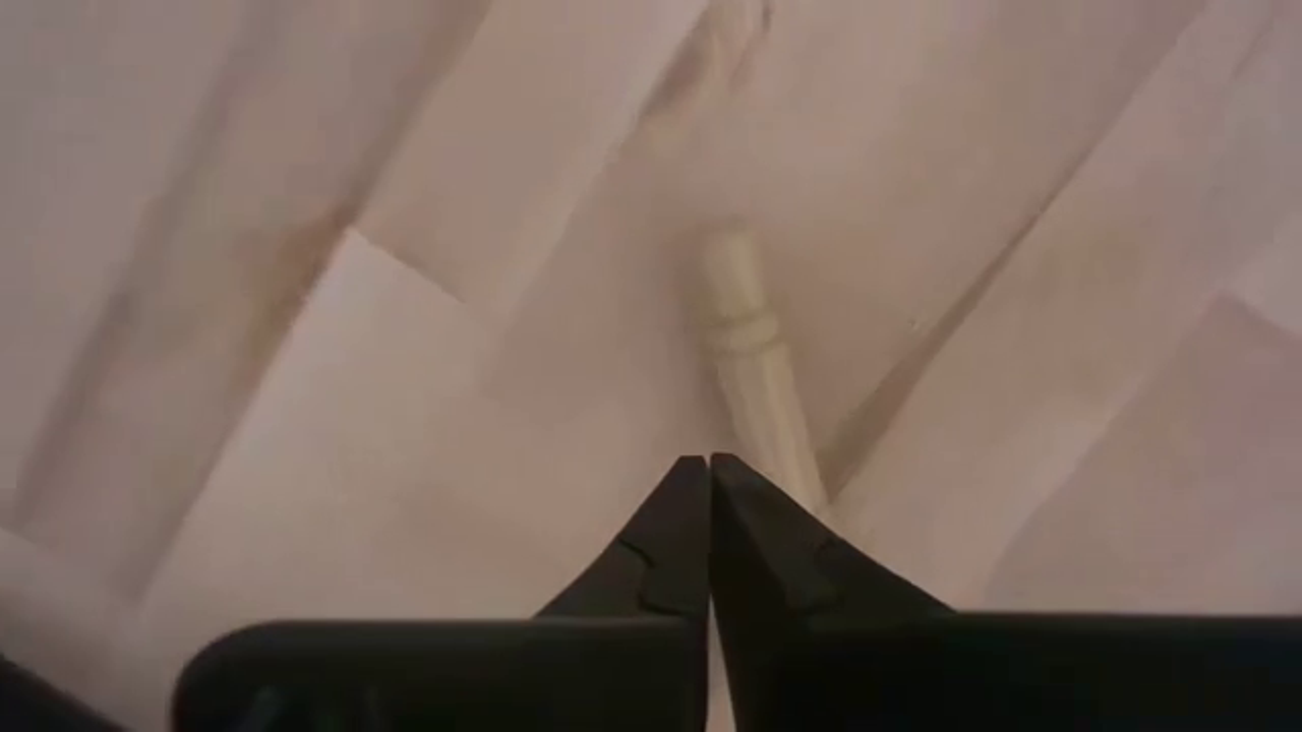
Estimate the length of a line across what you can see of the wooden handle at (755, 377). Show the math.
Real size ≈ 1.6 cm
Opposite edges: (723, 386), (790, 368)
Apparent size = √((790 - 723)² + (386 - 368)²) = 69 px
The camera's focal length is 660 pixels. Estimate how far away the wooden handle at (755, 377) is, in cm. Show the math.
Depth = focal length · real size / apparent size = 660 · 1.6 / 69 = 15.3 cm
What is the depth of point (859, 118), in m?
0.152
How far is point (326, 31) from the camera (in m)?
0.154
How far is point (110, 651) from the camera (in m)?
0.183
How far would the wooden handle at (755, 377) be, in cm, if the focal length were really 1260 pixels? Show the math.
Depth = focal length · real size / apparent size = 1260 · 1.6 / 69 = 29.2 cm
